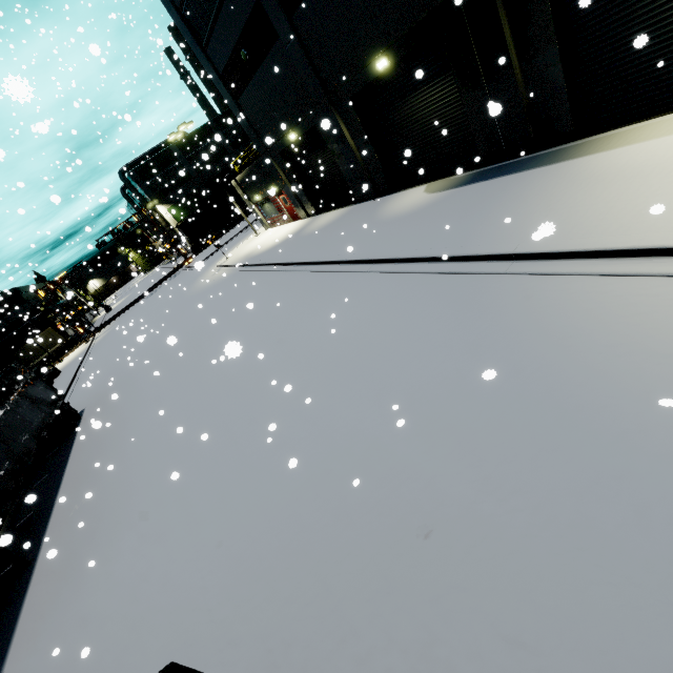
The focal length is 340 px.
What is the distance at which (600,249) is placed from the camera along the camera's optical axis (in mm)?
5902

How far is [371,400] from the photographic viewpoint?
6637 millimetres

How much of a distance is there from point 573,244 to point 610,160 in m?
3.48

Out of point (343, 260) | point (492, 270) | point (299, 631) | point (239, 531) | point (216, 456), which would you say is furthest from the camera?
point (343, 260)

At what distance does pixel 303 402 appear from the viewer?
7.85m

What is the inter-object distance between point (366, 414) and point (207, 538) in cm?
374

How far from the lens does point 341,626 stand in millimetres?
3992

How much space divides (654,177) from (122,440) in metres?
16.7

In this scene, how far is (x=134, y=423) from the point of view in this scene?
13.0 metres

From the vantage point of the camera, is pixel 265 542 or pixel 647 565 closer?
pixel 647 565

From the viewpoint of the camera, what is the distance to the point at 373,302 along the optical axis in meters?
9.65

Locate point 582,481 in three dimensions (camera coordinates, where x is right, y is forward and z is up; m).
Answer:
(2.75, 3.77, -1.62)

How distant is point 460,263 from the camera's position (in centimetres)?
852

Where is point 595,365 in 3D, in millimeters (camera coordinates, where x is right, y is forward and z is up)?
(3599, 4672, -401)

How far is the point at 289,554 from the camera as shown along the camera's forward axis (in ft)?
16.7

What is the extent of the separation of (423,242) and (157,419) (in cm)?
1090

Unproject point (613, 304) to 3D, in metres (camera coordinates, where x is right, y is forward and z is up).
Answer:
(4.32, 5.25, 0.50)

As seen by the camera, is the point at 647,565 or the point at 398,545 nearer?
the point at 647,565

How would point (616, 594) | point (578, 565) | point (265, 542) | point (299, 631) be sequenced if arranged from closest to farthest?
point (616, 594) < point (578, 565) < point (299, 631) < point (265, 542)

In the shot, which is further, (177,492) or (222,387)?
(222,387)

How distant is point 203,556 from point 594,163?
12055mm

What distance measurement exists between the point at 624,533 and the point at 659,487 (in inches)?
24.1

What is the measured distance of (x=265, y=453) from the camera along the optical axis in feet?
23.7
